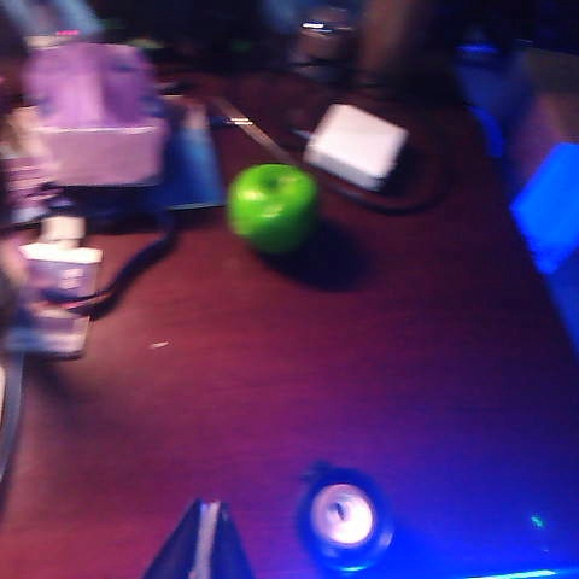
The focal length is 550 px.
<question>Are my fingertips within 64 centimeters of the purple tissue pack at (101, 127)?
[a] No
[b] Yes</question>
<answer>[b] Yes</answer>
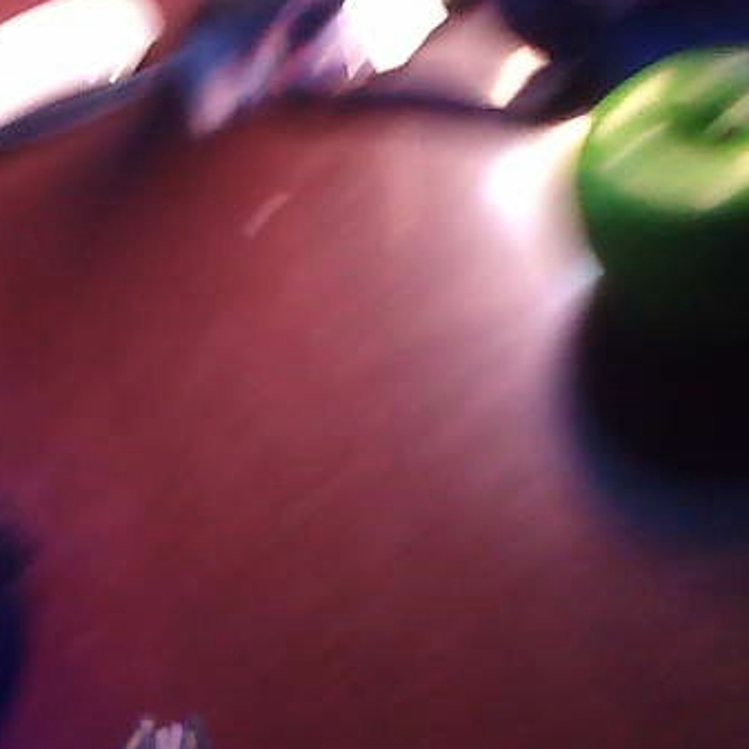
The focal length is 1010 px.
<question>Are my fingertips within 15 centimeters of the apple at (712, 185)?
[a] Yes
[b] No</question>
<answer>[b] No</answer>
